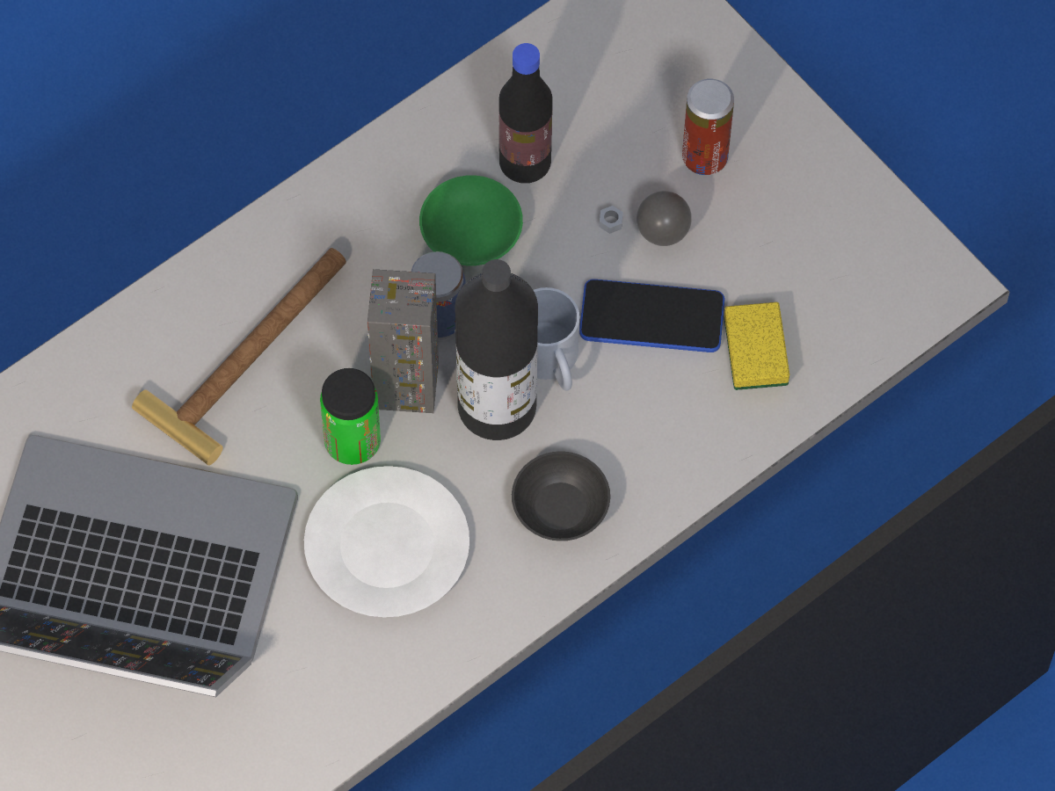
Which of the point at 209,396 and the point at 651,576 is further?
the point at 651,576

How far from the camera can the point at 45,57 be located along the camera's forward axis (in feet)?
17.05

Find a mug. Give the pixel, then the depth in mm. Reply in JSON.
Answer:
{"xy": [556, 336], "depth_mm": 4137}

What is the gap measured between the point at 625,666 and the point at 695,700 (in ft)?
3.30

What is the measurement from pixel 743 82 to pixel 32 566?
100.5 centimetres

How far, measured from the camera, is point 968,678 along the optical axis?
4.52 meters

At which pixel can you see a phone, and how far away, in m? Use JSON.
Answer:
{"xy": [651, 315], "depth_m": 4.144}

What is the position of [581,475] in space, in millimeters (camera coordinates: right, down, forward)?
(59, 87, 4049)

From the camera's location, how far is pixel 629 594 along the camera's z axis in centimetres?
483.3

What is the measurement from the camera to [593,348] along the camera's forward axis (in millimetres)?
4135

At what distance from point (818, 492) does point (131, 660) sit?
4.422 feet

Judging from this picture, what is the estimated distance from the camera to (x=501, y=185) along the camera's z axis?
4197 millimetres

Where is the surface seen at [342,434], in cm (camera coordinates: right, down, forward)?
(-20.1, 4.2, 399.6)

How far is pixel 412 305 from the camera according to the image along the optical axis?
12.863 ft

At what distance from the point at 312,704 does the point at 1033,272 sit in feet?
5.01

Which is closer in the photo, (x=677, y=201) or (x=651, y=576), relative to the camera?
(x=677, y=201)

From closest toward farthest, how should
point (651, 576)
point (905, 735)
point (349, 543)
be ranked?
point (349, 543) → point (905, 735) → point (651, 576)

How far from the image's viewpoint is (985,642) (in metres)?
4.44

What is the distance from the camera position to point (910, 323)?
13.617 ft
